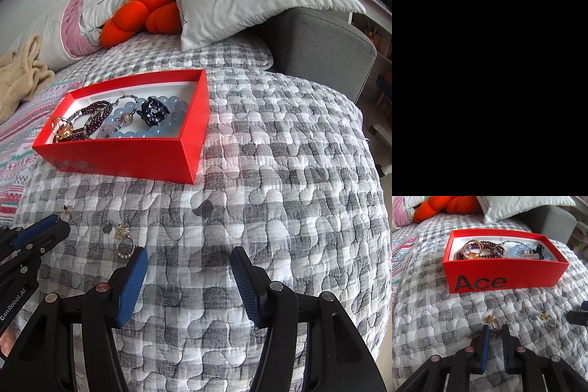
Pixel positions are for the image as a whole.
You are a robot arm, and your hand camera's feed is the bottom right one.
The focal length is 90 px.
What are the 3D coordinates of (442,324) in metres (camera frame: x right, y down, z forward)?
(-0.060, 0.037, 0.127)

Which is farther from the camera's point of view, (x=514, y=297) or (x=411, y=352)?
(x=514, y=297)

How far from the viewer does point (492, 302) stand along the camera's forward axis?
0.155 m

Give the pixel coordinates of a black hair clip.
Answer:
[539, 250]

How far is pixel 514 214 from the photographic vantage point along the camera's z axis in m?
0.350

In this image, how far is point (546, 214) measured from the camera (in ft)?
0.963

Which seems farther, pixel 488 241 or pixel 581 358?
pixel 488 241

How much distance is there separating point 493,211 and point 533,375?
451mm

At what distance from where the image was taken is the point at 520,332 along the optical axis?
129mm

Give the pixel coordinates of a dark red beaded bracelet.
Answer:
(492, 247)

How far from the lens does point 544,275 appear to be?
0.510 ft

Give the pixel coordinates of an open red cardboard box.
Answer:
[504, 275]

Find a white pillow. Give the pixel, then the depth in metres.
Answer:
[519,206], 0.309 metres

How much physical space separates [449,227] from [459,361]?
413 millimetres

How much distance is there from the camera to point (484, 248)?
0.171 metres

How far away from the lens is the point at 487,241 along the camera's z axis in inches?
6.98

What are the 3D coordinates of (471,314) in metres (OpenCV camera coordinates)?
(-0.024, 0.026, 0.140)

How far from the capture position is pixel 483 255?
15.2 cm

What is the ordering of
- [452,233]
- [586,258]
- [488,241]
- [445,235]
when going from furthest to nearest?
[586,258] → [445,235] → [488,241] → [452,233]

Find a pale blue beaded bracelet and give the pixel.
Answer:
(519, 250)

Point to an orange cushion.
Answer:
(436, 206)

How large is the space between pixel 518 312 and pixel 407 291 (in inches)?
7.25

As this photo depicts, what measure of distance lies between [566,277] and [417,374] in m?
0.284
